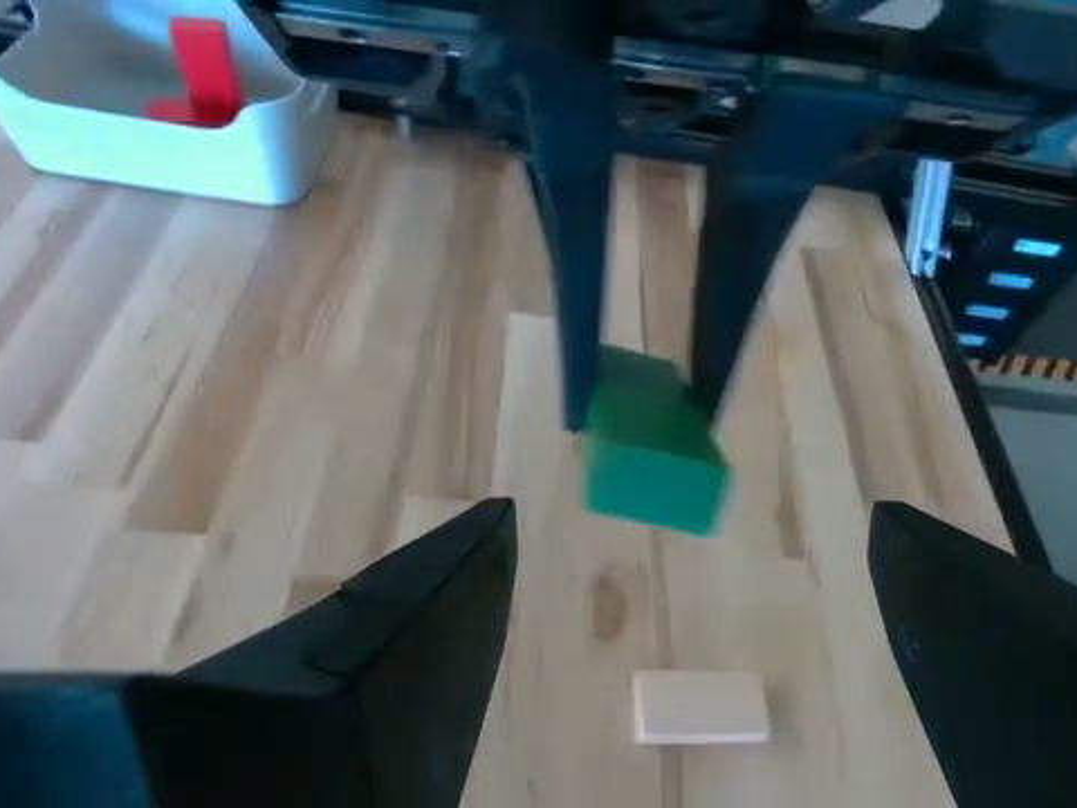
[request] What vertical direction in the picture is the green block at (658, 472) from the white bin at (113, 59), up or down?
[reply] down
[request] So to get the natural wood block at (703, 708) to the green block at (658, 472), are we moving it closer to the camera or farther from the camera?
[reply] closer
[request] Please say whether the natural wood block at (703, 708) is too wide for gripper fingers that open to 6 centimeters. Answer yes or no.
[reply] no
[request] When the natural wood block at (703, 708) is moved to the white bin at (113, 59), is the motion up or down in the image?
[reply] up
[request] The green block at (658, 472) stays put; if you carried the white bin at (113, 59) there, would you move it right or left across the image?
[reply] right
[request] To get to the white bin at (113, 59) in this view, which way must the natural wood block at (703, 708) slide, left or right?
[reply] left
